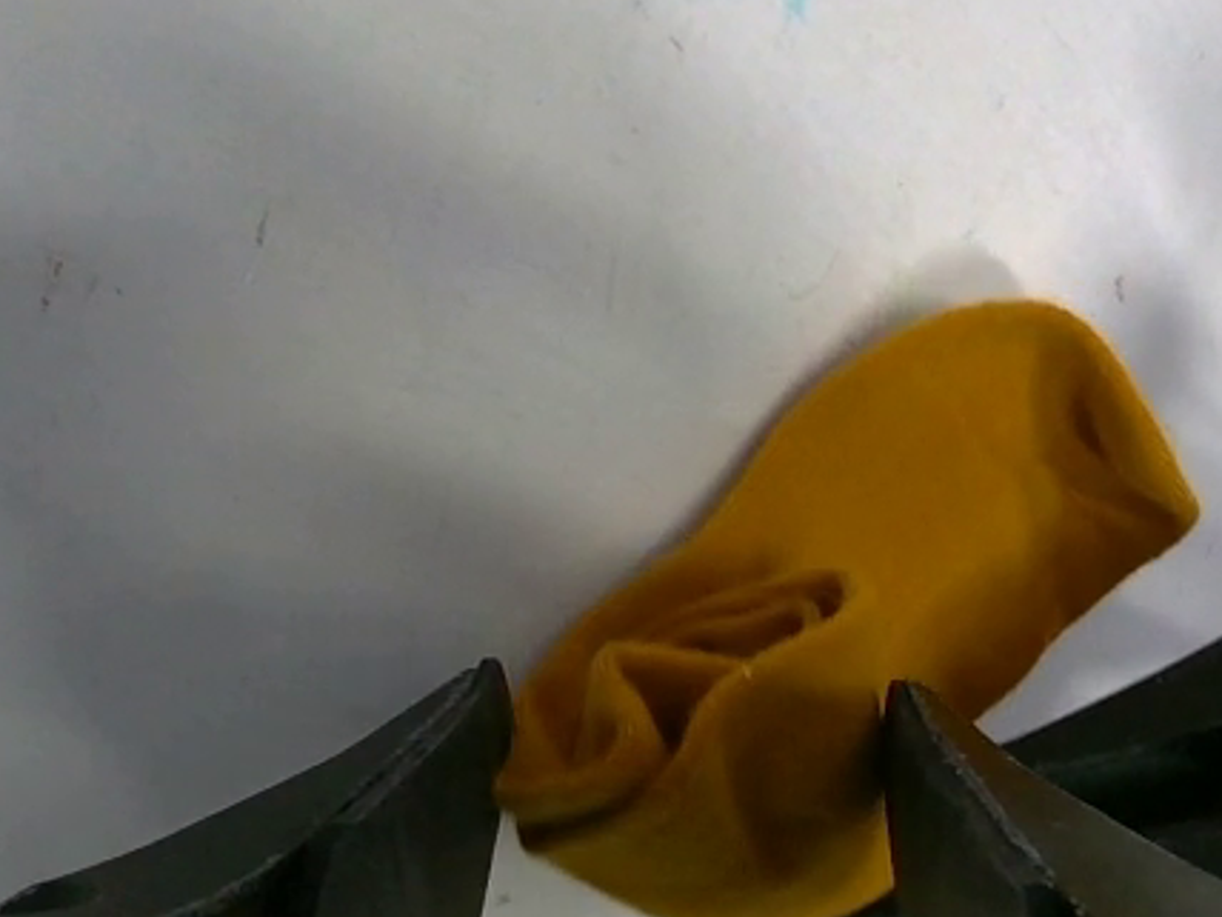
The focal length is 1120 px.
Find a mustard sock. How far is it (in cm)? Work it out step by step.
Pixel: (975, 475)
Endpoints: (640, 907), (1068, 311)
Apparent size = sqrt((1068 - 640)**2 + (907 - 311)**2) = 734 px
True size ~ 11.8 cm
Depth = focal length * true size / apparent size = 1120 * 11.8 / 734 = 18.0 cm
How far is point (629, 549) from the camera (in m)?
0.167
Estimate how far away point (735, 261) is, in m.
0.162
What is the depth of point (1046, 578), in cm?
19.9
